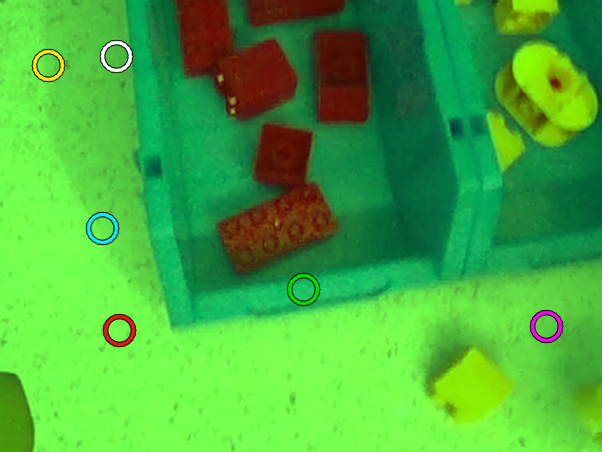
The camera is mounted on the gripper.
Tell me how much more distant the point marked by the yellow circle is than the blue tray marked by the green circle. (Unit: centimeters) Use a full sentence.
The additional distance from the camera to the point marked by the yellow circle, beyond the blue tray marked by the green circle, is 7.1 centimeters.
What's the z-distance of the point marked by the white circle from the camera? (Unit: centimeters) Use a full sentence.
The camera sees the point marked by the white circle at a depth of 42.9 centimeters.
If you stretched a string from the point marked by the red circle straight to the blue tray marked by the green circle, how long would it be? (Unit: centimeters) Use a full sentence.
Going straight from the point marked by the red circle to the blue tray marked by the green circle covers 11.5 centimeters.
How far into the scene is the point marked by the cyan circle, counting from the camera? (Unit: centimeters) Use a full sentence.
Looking through the camera, the point marked by the cyan circle is about 40.7 centimeters away.
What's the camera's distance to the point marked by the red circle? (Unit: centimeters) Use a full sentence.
In camera coordinates, the point marked by the red circle has a depth of 39.6 centimeters.
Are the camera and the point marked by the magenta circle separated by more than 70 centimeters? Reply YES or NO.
NO.
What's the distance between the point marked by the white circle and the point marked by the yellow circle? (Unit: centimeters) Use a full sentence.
Taking depth into account, the point marked by the white circle and the point marked by the yellow circle are 4.2 centimeters apart.
